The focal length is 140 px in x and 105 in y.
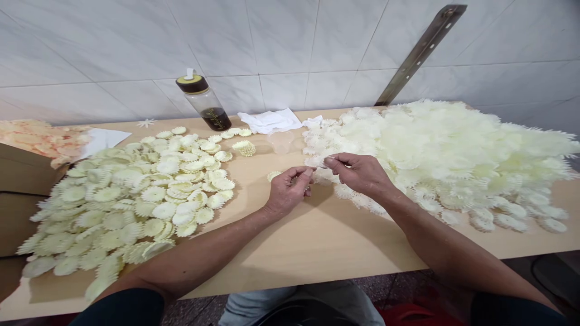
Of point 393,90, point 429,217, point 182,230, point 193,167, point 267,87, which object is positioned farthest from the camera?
point 393,90

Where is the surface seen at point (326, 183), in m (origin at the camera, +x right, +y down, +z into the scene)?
(0.101, 0.064, 0.353)

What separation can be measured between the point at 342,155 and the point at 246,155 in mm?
253

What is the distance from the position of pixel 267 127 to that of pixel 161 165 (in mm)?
310

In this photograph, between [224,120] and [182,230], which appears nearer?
[182,230]

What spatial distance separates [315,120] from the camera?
48.4cm

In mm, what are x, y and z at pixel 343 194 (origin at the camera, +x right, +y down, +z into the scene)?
(135, 98, 336)

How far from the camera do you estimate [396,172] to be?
341 millimetres

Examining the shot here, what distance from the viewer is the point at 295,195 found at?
25.4 cm

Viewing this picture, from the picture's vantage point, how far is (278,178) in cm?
28.1

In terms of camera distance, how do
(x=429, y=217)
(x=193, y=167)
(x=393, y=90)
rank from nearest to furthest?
(x=429, y=217) → (x=193, y=167) → (x=393, y=90)

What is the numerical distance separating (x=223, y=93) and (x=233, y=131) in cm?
16.8

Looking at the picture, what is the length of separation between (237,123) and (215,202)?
345 mm

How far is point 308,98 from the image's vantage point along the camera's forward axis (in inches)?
20.16

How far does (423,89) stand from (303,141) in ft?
1.75

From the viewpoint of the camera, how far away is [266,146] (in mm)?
431

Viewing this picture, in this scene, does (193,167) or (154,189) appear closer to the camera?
(154,189)

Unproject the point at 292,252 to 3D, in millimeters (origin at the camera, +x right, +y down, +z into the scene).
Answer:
(13, 224, 272)

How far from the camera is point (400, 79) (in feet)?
1.52

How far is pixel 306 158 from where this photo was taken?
0.40 metres

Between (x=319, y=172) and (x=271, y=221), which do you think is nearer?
(x=271, y=221)

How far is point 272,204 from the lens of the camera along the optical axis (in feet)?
0.87

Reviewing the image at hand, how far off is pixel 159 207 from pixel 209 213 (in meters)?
0.10
